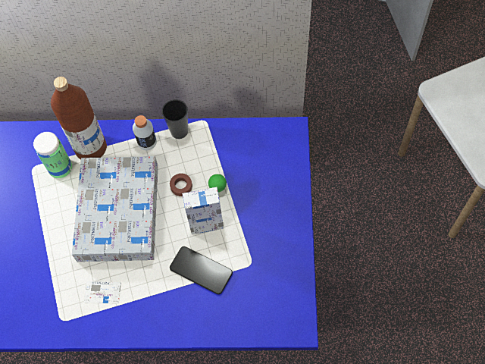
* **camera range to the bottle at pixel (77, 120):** 172 cm
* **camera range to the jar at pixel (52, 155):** 177 cm
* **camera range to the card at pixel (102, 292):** 174 cm
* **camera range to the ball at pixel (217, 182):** 181 cm
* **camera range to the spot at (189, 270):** 175 cm
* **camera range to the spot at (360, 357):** 248 cm
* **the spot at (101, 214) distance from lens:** 177 cm
